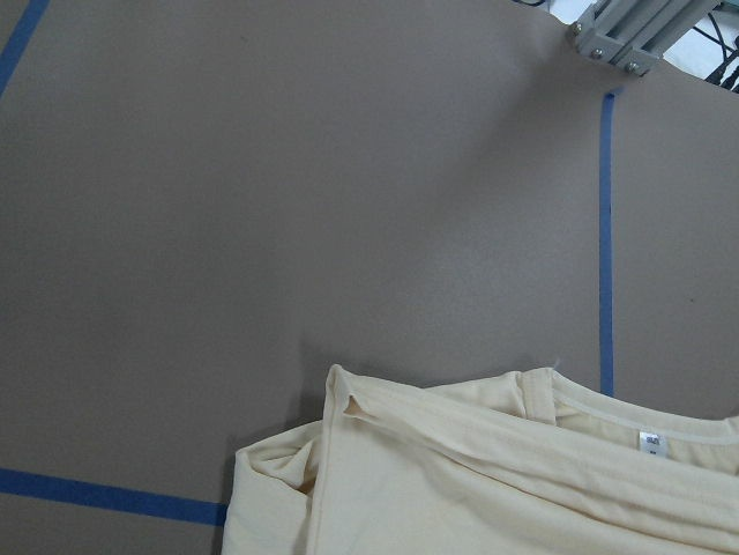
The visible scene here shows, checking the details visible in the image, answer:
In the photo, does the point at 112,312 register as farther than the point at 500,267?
No

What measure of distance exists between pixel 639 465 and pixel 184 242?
0.986 ft

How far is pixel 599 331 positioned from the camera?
357 millimetres

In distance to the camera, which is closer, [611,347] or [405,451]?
[405,451]

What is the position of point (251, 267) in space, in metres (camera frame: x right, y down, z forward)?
(-0.068, -0.007, 0.306)

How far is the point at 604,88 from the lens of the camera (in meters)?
0.434

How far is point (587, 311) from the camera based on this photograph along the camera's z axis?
359 millimetres

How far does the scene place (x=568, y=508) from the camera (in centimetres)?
30.8

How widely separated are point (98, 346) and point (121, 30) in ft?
0.650

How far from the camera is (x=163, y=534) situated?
0.253 meters

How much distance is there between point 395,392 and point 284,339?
6.9cm

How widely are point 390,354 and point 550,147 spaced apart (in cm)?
20.5

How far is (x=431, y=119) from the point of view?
376mm

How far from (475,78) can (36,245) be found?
0.309m

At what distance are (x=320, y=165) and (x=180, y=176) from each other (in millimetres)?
84

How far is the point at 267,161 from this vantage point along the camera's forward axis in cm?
33.1

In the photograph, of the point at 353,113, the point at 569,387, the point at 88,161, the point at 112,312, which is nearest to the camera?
the point at 112,312

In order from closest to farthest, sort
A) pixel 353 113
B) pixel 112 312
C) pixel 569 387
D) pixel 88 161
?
pixel 112 312, pixel 88 161, pixel 569 387, pixel 353 113

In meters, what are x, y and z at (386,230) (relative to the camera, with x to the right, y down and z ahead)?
(0.010, -0.031, 0.338)

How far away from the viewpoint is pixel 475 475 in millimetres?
300

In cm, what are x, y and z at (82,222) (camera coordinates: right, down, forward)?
(-15.5, -3.1, 28.9)

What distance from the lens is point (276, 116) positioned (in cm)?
34.2

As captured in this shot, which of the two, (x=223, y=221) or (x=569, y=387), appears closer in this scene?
(x=223, y=221)
